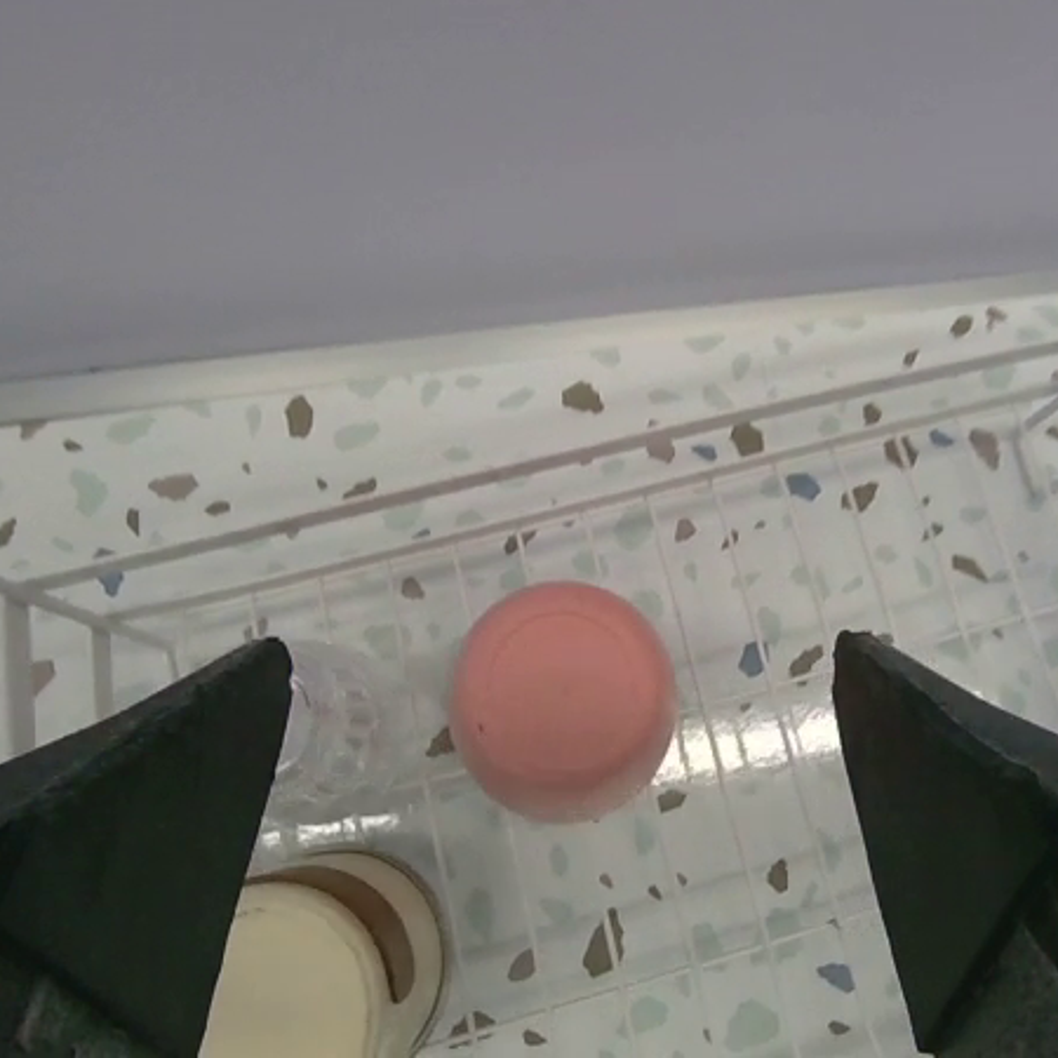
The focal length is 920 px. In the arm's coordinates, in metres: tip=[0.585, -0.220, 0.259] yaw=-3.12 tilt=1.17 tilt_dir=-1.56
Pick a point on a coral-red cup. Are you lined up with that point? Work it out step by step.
Coral-red cup: at (565, 694)
Where the gripper would land, going straight down: (567, 711)
Gap right in the image ≈ -0.001 m
Gap up in the image ≈ 0.004 m
Image right, in the arm's axes = (cos(yaw), sin(yaw)) = (cos(-3.12), sin(-3.12)) = (-1.000, -0.022)
Image up, in the arm's axes = (-sin(yaw), cos(yaw)) = (0.022, -1.000)
Move = gap right * image right + gap up * image up = -0.001 * (-1.000, -0.022) + 0.004 * (0.022, -1.000) = (0.001, -0.004) m
New position = tip + move = (0.585, -0.220) + (0.001, -0.004) = (0.586, -0.224) m
Distance to move = sqrt(0.001^2 + (-0.004)^2) = 0.004 m
Lined up (within 0.02 m)? 0.004 < 0.02, so yes
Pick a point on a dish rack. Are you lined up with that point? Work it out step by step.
Dish rack: at (967, 511)
Where the gripper would land, going straight down: (567, 711)
Gap right in the image ≈ 0.178 m
Gap up in the image ≈ 0.104 m
Image right, in the arm's axes = (cos(yaw), sin(yaw)) = (cos(-3.12), sin(-3.12)) = (-1.000, -0.022)
Image up, in the arm's axes = (-sin(yaw), cos(yaw)) = (0.022, -1.000)
Move = gap right * image right + gap up * image up = 0.178 * (-1.000, -0.022) + 0.104 * (0.022, -1.000) = (-0.176, -0.108) m
New position = tip + move = (0.585, -0.220) + (-0.176, -0.108) = (0.409, -0.328) m
Distance to move = sqrt((-0.176)^2 + (-0.108)^2) = 0.206 m
Lined up (within 0.02 m)? 0.206 >= 0.02, so no
